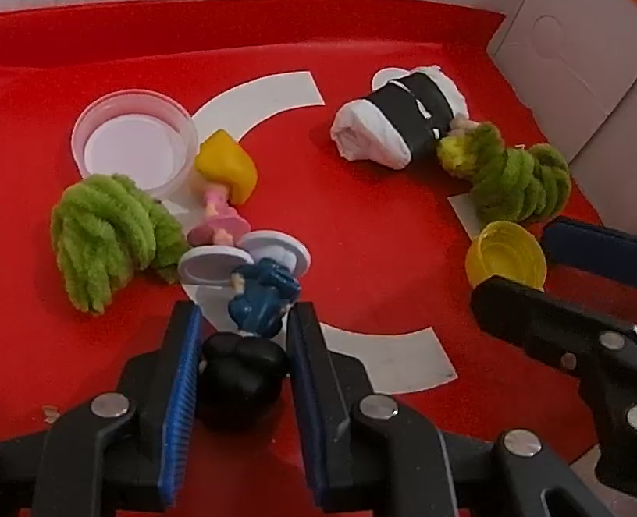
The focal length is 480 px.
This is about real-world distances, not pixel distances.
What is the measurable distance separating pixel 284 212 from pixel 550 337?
0.304 ft

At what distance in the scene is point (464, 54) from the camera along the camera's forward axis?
0.782 feet

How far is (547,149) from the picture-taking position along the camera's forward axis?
172 mm

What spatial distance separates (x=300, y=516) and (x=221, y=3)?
179 mm

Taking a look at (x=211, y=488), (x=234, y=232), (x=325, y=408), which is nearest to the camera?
(x=325, y=408)

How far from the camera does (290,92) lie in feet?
0.615

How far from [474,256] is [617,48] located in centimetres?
13.2

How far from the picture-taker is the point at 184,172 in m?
0.142

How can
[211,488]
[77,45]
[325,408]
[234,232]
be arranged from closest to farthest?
[325,408] < [211,488] < [234,232] < [77,45]

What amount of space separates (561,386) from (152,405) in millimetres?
140

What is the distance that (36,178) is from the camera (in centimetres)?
13.5

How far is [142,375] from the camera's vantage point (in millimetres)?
90

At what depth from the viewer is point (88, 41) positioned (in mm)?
155

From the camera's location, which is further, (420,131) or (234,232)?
(420,131)

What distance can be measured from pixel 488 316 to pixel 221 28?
0.149 metres

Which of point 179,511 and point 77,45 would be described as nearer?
point 179,511

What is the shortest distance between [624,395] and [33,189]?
0.177 metres

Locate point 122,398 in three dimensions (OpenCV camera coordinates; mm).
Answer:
(-34, 26, 79)

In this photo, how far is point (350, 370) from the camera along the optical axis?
0.097 metres

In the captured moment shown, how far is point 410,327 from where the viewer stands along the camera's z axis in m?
0.151

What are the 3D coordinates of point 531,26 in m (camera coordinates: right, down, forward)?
(0.122, -0.121, 0.223)

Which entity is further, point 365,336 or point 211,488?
point 365,336

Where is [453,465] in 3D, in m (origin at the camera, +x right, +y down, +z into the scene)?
(0.024, 0.036, 0.076)
